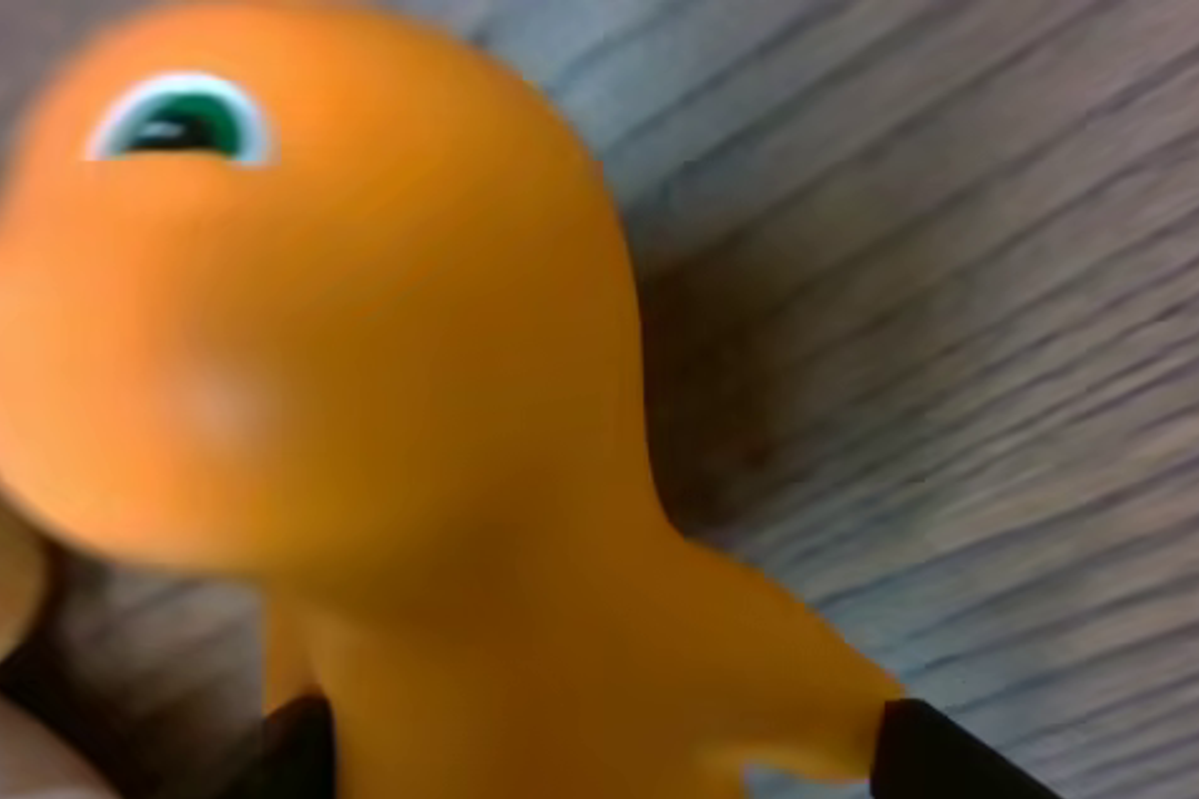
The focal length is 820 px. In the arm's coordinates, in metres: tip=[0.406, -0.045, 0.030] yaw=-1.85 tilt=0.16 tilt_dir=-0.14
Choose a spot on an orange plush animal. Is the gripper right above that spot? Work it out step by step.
Orange plush animal: at (282, 310)
Spot straight below the gripper: (594, 748)
Gap right in the picture ≈ -0.021 m
Gap up in the picture ≈ 0.052 m
Picture right, in the arm's axes = (cos(yaw), sin(yaw)) = (cos(-1.85), sin(-1.85)) = (-0.276, -0.961)
Picture up, in the arm's axes = (-sin(yaw), cos(yaw)) = (0.961, -0.276)
Move = gap right * picture right + gap up * picture up = -0.021 * (-0.276, -0.961) + 0.052 * (0.961, -0.276) = (0.056, 0.006) m
New position = tip + move = (0.406, -0.045) + (0.056, 0.006) = (0.462, -0.039) m
Length of the move = sqrt(0.056^2 + 0.006^2) = 0.056 m
Lined up (within 0.02 m)? 0.056 >= 0.02, so no
